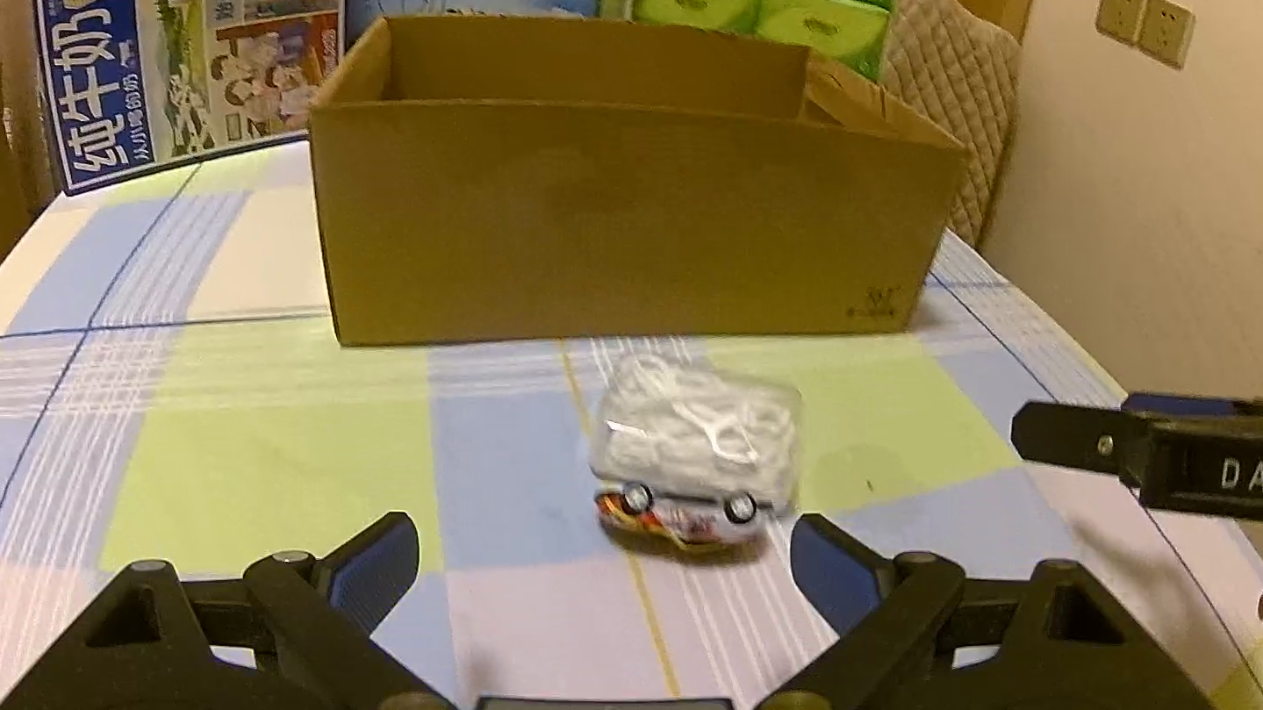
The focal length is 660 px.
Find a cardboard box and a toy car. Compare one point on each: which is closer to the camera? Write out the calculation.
Cardboard box: at (513, 176), depth ≈ 27.3 cm
Toy car: at (692, 520), depth ≈ 22.6 cm
Compare the depths: 22.6 < 27.3
Closer to the camera: toy car
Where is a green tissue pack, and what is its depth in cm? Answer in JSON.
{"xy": [843, 30], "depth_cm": 53.9}
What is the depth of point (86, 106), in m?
0.379
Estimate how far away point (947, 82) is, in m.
0.769
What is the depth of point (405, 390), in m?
0.299
